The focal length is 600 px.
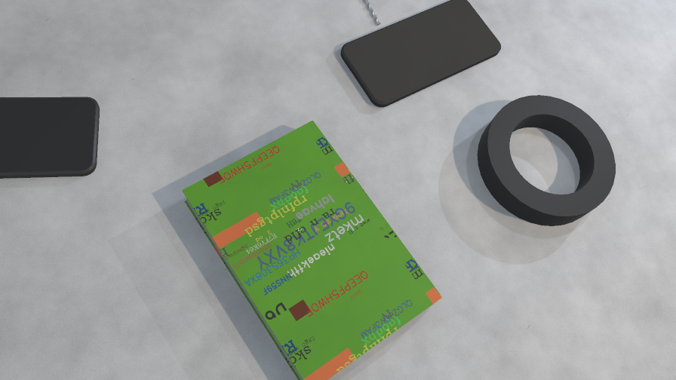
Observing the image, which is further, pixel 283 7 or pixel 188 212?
pixel 283 7

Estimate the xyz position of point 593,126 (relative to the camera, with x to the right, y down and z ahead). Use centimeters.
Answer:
(22.5, -5.6, 53.1)

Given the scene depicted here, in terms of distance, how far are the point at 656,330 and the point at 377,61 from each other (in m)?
0.324

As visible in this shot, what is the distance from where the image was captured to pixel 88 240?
0.451m

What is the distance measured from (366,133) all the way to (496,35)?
6.91 inches

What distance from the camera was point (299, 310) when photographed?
0.431 m

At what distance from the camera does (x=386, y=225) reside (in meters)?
0.466

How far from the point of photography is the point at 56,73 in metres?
0.500

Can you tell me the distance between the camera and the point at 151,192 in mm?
473

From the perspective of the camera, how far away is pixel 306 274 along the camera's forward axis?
1.449 feet

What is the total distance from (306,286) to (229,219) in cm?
7.6

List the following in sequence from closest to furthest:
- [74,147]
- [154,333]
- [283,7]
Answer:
[154,333] < [74,147] < [283,7]

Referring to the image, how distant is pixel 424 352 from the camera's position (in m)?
0.457

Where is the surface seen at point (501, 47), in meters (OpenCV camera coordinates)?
(0.157, -0.137, 0.581)

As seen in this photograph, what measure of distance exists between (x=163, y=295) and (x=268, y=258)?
8.3cm

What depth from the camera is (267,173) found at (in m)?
0.468

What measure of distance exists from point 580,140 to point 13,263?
18.43 inches

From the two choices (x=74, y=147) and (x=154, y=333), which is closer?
(x=154, y=333)

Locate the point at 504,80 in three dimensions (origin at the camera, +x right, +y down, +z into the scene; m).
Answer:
(0.156, -0.103, 0.566)

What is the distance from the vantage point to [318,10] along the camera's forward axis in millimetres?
566

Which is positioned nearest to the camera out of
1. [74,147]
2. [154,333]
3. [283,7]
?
[154,333]

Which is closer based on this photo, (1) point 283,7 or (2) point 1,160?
(2) point 1,160

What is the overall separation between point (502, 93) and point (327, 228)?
22.4 centimetres
